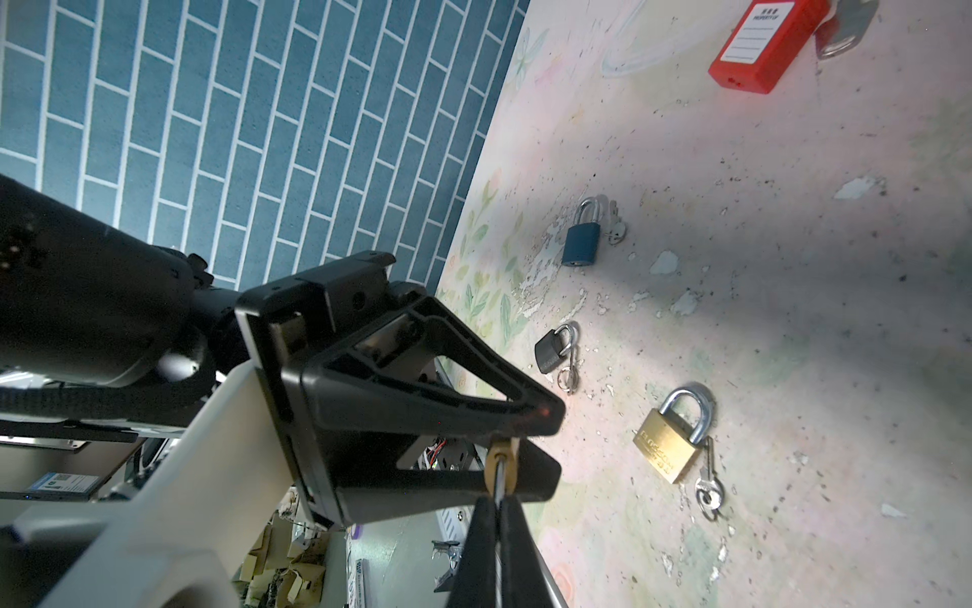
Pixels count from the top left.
Suppose someone insists the small black padlock located at (552,349) is not farther from the camera than the brass padlock located at (663,442). Are they wrong or right?
A. wrong
B. right
Answer: A.
If one sentence says the brass padlock located at (663,442) is not left of centre and another says the brass padlock located at (663,442) is not right of centre, which sentence is correct, the second or the first?
A. the first
B. the second
Answer: A.
Suppose a radar at the camera lens pinged once. Would the echo off the blue lock arrive before the echo off the brass padlock located at (663,442)?
A. yes
B. no
Answer: B.
Is the brass padlock located at (663,442) closest to the left or right edge of the photo?
A. left
B. right
Answer: B.
Reading the picture as a north-up map, is the blue lock further south than the small black padlock located at (552,349)?
A. no
B. yes
Answer: A.
